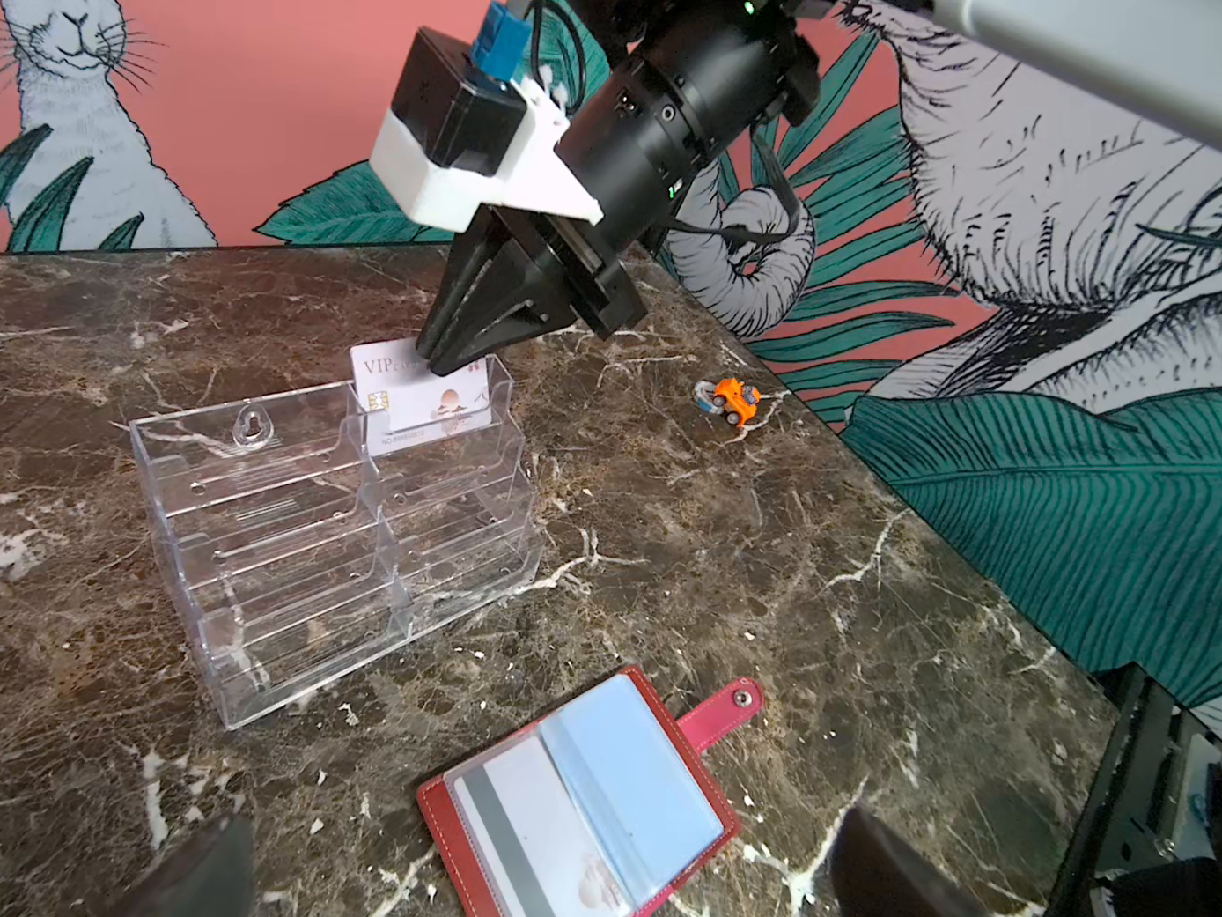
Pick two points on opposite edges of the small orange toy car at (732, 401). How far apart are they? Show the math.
Actual size ≈ 6.7 cm
Edge pixels: (695, 385), (756, 412)
Size in the image = √((756 − 695)² + (412 − 385)²) = 67 px
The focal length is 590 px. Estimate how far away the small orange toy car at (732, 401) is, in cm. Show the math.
Depth = focal length × actual size ÷ size in the image = 590 × 6.7 ÷ 67 = 59.0 cm
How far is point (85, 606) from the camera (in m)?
0.297
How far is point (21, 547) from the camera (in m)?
0.303
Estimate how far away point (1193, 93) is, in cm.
18.4
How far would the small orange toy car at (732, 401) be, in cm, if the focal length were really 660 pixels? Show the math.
Depth = focal length × actual size ÷ size in the image = 660 × 6.7 ÷ 67 = 66.0 cm
